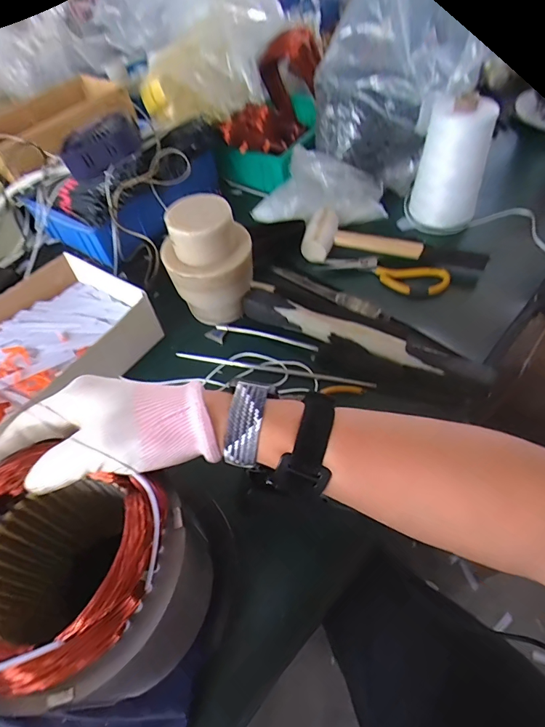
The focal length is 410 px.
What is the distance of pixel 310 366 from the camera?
0.514 metres

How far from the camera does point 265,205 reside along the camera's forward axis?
70.3 centimetres

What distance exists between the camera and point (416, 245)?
598 mm

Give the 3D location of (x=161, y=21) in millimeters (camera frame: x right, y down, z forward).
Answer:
(-224, -692, 828)

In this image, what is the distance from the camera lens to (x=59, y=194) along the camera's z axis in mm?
644

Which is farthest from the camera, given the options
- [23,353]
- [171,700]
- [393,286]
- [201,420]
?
[393,286]

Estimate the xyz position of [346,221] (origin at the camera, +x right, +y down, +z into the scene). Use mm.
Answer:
(121, -231, 666)

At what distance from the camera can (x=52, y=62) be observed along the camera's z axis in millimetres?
1122

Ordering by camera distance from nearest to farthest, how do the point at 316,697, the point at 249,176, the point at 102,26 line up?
the point at 249,176
the point at 316,697
the point at 102,26

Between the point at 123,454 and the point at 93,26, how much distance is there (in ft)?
4.373

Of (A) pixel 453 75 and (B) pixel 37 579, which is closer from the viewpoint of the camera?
(B) pixel 37 579

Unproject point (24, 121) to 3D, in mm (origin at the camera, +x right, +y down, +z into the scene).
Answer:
(-454, -443, 748)

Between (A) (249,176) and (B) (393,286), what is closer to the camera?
(B) (393,286)

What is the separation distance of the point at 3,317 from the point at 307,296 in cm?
41.2

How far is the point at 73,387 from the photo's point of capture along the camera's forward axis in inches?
10.91

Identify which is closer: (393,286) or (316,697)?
(393,286)

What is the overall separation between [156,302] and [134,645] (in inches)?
19.05

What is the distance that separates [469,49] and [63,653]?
814 mm

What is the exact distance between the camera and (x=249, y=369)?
1.713 feet

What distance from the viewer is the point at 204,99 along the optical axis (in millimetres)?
811

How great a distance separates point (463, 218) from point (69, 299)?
61.9cm

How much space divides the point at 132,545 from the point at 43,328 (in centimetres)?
39.5

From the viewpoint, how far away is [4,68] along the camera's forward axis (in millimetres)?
985
